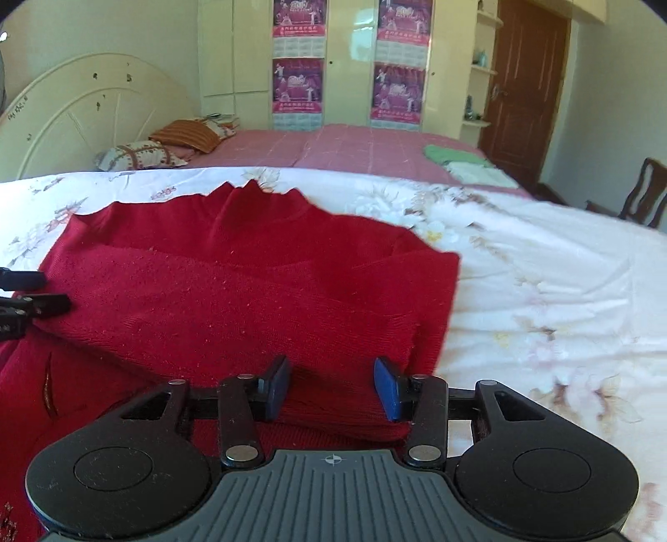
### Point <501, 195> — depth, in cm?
approx. 36.3 centimetres

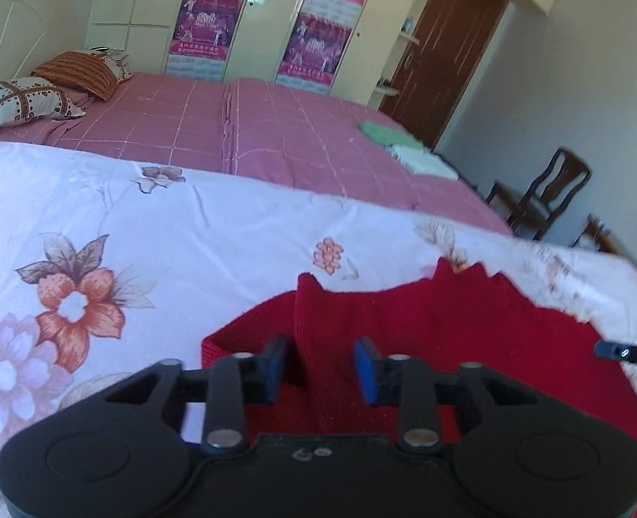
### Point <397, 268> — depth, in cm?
approx. 24.9 centimetres

